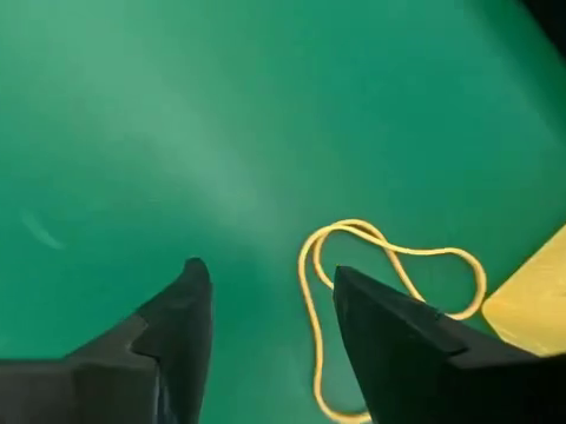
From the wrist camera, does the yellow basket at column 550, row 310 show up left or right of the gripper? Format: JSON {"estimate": "right"}
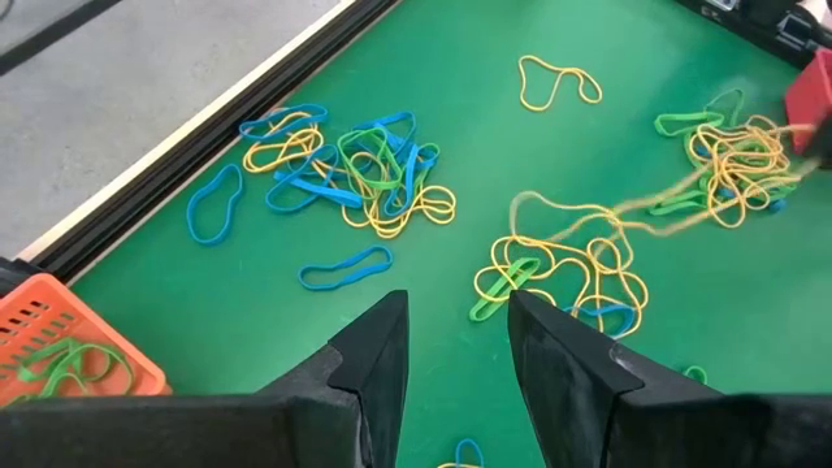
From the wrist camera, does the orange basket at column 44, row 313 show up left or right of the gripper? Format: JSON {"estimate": "left"}
